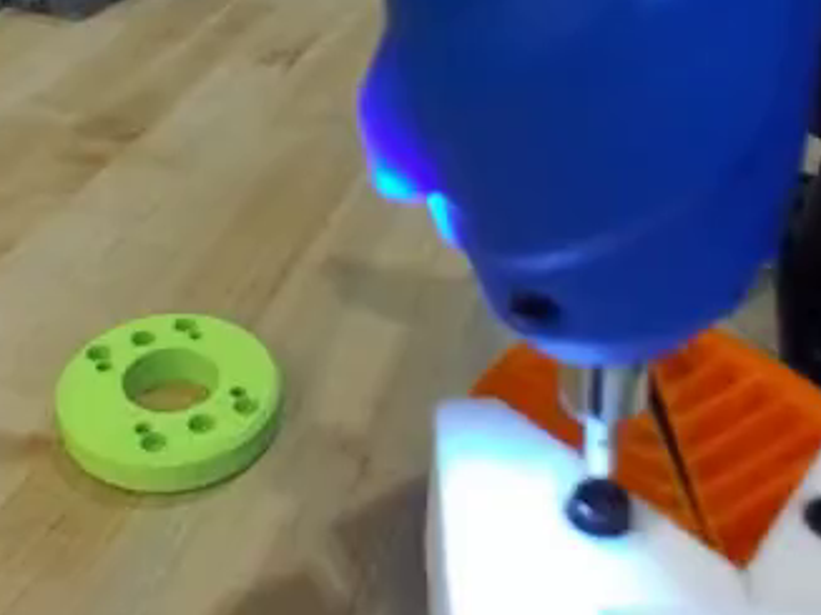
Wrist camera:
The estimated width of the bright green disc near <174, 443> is 9 centimeters.
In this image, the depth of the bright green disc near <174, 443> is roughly 34 centimeters.
